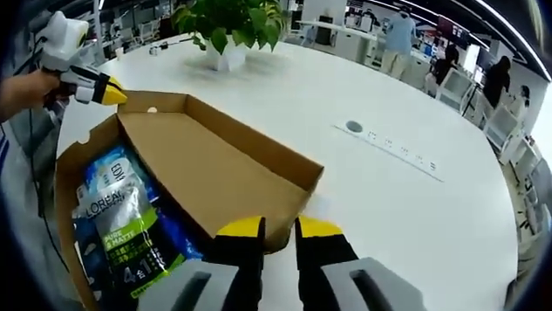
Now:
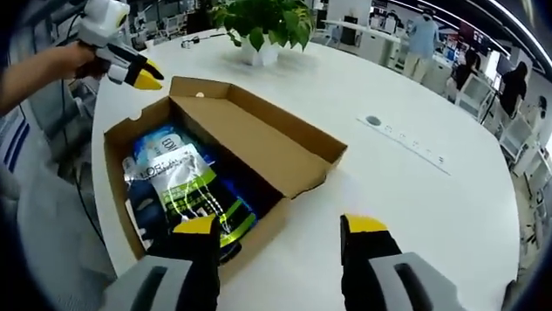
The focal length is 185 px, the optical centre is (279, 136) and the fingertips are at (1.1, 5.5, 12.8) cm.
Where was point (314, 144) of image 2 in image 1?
[283, 166]
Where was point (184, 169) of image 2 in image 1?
[127, 207]
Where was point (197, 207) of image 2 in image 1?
[139, 257]
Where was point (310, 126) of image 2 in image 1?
[277, 144]
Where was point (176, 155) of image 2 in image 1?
[120, 188]
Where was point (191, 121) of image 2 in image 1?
[134, 146]
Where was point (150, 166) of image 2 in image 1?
[94, 201]
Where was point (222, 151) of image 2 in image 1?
[162, 187]
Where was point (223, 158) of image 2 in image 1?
[166, 194]
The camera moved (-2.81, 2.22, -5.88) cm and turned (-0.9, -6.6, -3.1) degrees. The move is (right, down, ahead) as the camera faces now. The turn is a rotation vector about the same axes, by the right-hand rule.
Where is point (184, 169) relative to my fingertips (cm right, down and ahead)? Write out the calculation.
Match in image 1: (127, 207)
Lens distortion: too large to triangulate
Depth by eye ≈ 21.2 cm
Right of the camera ≈ -12.2 cm
Down from the camera ≈ 4.3 cm
From the fingertips = (right, down, depth) − fingertips = (-12.2, 4.3, 21.2) − (1.1, 5.5, 12.8) = (-13.3, -1.2, 8.4) cm
Would the fingertips close on that exact spot? no
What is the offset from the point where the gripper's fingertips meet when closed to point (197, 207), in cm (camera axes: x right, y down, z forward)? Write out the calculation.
Match in image 1: (139, 257)
Lens distortion: too large to triangulate
Depth by eye ≈ 17.3 cm
Right of the camera ≈ -8.8 cm
Down from the camera ≈ 7.6 cm
From the fingertips = (right, down, depth) − fingertips = (-8.8, 7.6, 17.3) − (1.1, 5.5, 12.8) = (-9.9, 2.1, 4.5) cm
Would the fingertips close on that exact spot? no
